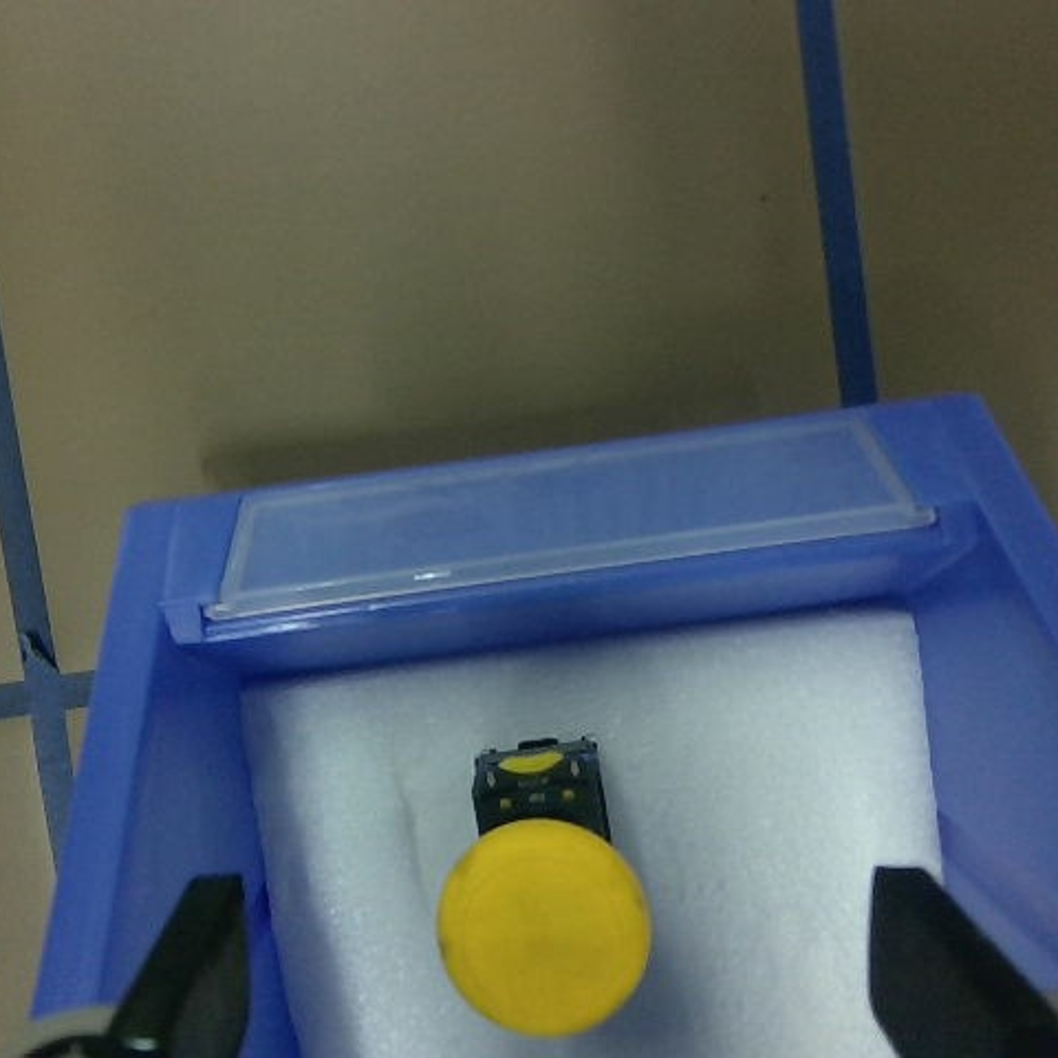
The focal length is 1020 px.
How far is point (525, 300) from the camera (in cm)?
28.0
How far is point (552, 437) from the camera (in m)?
0.28
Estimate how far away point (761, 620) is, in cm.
25.5
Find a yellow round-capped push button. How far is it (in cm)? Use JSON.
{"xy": [541, 920], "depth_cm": 17.9}
